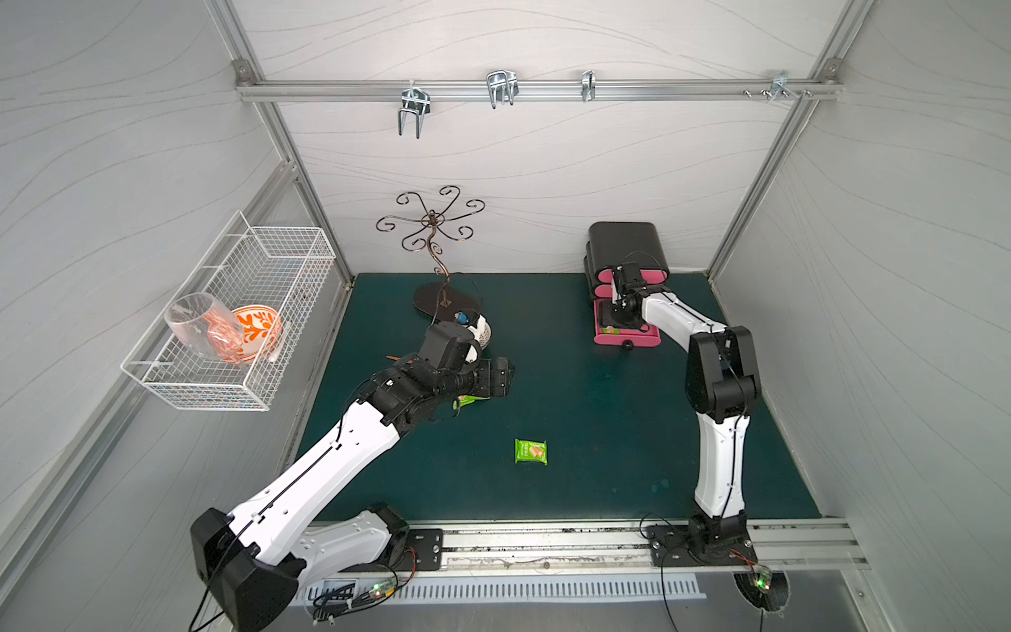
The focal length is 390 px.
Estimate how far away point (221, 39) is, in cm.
74.8
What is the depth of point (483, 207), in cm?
92.6
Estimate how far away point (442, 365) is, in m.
0.547
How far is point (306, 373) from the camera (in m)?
1.065
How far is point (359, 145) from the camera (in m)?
0.947
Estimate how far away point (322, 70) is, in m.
0.818
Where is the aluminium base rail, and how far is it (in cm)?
(472, 546), 76.5 cm
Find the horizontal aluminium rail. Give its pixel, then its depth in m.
(247, 90), 0.788 m
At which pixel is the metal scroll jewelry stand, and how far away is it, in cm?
(432, 300), 114.5 cm
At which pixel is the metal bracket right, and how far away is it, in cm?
(780, 87), 78.4 cm
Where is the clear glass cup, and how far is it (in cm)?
(219, 334), 56.7 cm
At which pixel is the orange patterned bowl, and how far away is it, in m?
(245, 335), 0.678 m
